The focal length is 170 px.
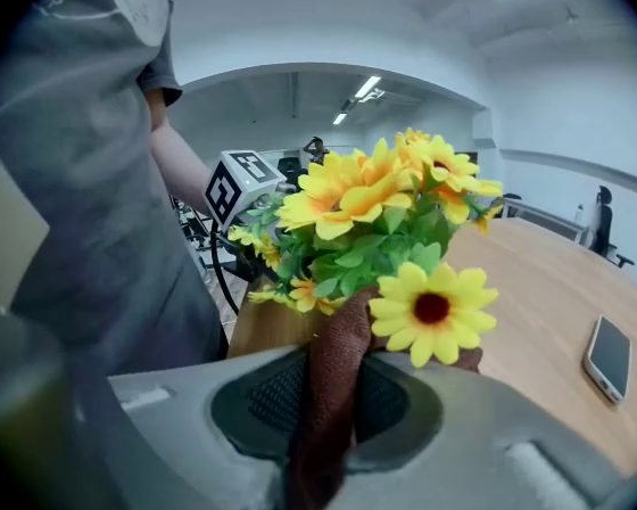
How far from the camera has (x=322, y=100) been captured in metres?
4.253

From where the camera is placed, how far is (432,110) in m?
2.700

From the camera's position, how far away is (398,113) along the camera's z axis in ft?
12.406

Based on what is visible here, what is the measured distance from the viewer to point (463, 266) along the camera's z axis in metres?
0.296

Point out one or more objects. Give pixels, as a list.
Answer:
- brown cloth (337, 347)

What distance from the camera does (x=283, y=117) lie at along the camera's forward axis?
16.850 ft

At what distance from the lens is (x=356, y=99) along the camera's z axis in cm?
330.4

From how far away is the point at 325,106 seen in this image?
4617 mm

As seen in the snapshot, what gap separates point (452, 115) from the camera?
2289 millimetres
